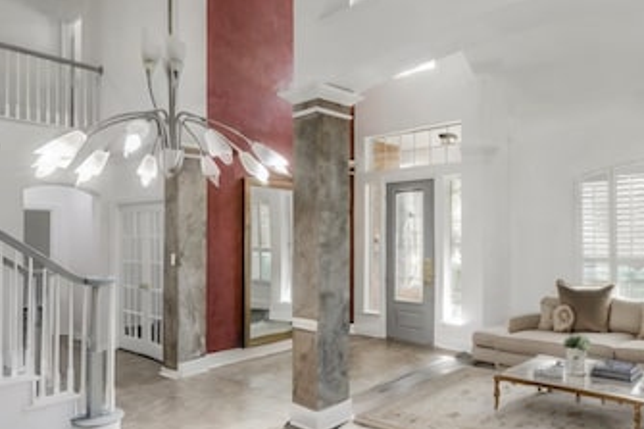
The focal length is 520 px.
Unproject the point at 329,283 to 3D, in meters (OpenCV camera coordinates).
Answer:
(0.09, 0.53, 3.94)

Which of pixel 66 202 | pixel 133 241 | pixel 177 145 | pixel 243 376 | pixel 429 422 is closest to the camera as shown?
pixel 177 145

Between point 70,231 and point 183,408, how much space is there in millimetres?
6313

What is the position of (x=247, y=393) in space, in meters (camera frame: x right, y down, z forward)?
(-0.66, 1.68, 4.93)

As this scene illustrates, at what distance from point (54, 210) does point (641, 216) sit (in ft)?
30.4

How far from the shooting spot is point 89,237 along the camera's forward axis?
9.81 m

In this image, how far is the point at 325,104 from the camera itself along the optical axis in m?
4.03

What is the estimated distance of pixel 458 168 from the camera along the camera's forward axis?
6.50 m

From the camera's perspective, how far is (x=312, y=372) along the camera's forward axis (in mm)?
3943

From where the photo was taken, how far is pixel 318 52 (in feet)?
13.1

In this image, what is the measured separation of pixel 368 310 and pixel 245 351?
6.69 feet

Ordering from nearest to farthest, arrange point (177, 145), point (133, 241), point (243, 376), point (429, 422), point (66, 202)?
1. point (177, 145)
2. point (429, 422)
3. point (243, 376)
4. point (133, 241)
5. point (66, 202)

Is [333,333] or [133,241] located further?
[133,241]

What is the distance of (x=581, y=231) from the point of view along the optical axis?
19.4 ft

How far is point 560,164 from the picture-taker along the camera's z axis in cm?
611

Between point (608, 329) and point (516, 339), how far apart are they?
1.04m

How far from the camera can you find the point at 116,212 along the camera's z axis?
697 centimetres

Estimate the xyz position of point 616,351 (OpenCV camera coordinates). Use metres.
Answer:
(2.83, 1.32, 4.55)

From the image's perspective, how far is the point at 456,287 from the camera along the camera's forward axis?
6481mm

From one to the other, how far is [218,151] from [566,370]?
3.05 m

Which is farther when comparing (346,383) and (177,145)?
(346,383)

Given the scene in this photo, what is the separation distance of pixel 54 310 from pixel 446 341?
431 cm

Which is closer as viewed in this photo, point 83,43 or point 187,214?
point 187,214
